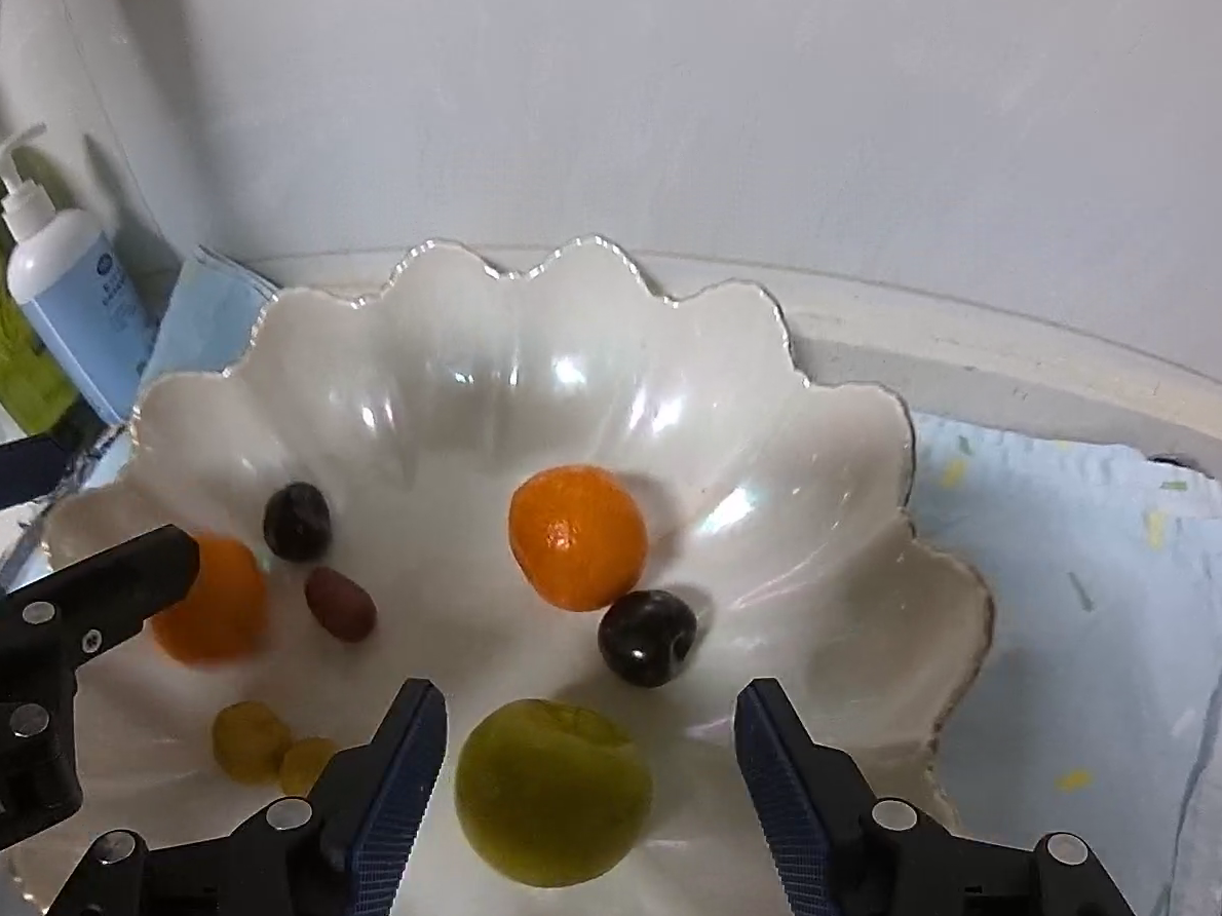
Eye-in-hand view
Query: If a robot used the dark berry at x=646, y=636's position as its estimate of where the white-and-blue pump bottle at x=76, y=302 is, which way would that estimate be off in the image, right or left?
Result: right
Query: Were the white-and-blue pump bottle at x=76, y=302 and the dark berry at x=646, y=636 swapped, would the camera then see the dark berry at x=646, y=636 to the right or left of the white-and-blue pump bottle at x=76, y=302?
Result: left
Query: If the picture were mirrored top-to-bottom, would the white-and-blue pump bottle at x=76, y=302 then sit nearer the top edge than the dark berry at x=646, y=636?
Result: no
Query: First claim: the white-and-blue pump bottle at x=76, y=302 is closer to the camera than the green fruit at x=556, y=789. Second claim: the green fruit at x=556, y=789 is closer to the camera than the white-and-blue pump bottle at x=76, y=302. Which should be rejected, the second claim or the first claim?
Result: the first claim
Query: Assuming identical actual sizes, which would cover more pixels: the green fruit at x=556, y=789 or the white-and-blue pump bottle at x=76, y=302?
Result: the green fruit
